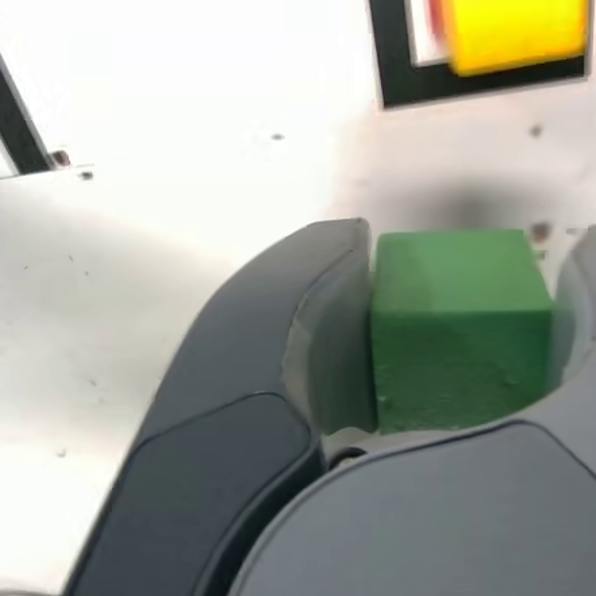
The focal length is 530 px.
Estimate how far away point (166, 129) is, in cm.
25.7
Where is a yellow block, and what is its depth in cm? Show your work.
Location: (514, 2)
Endpoints: (442, 11), (588, 11)
Size in pixels = 588 - 442 = 146 px
True size ≈ 5.3 cm
Distance = focal length × true size / size in pixels = 530 × 5.3 / 146 = 19.2 cm
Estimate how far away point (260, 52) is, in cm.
24.0
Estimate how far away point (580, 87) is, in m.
0.248
